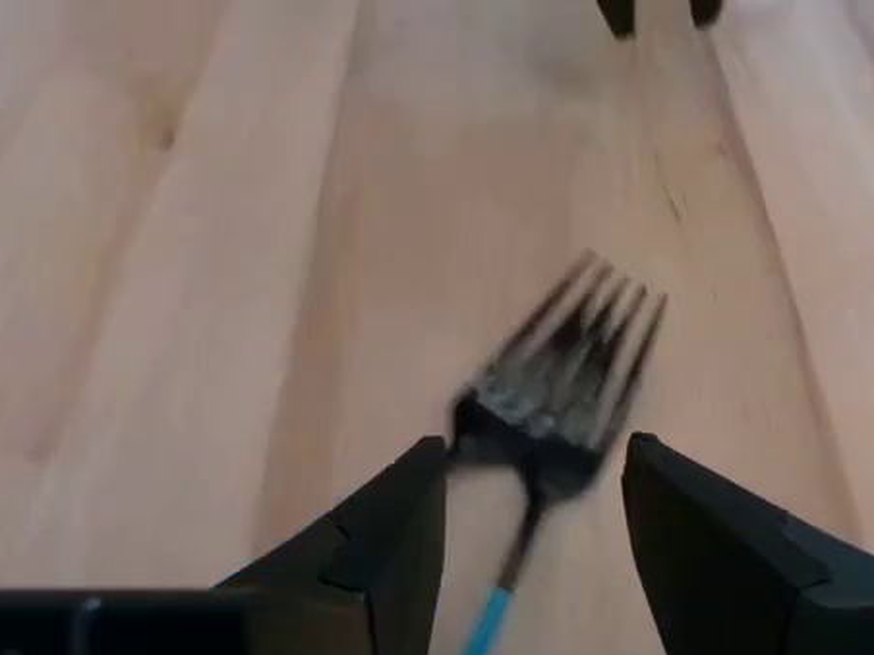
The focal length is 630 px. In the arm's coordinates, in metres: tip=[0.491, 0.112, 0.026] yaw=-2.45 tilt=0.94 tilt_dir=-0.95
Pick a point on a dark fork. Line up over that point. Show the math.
Dark fork: pixel (540, 408)
Where the gripper would land: (518, 520)
Gap right in the image ≈ 0.005 m
Gap up in the image ≈ 0.027 m
Image right, in the arm's axes = (cos(yaw), sin(yaw)) = (cos(-2.45), sin(-2.45)) = (-0.770, -0.638)
Image up, in the arm's axes = (-sin(yaw), cos(yaw)) = (0.638, -0.770)
Move = gap right × image right + gap up × image up = 0.005 × (-0.770, -0.638) + 0.027 × (0.638, -0.770) = (0.013, -0.024) m
Goal = tip + move = (0.491, 0.112) + (0.013, -0.024) = (0.504, 0.088) m
Distance to move = √(0.013² + (-0.024)²) = 0.027 m
Lined up before the move (within 0.02 m)? 0.027 ≥ 0.02, so no
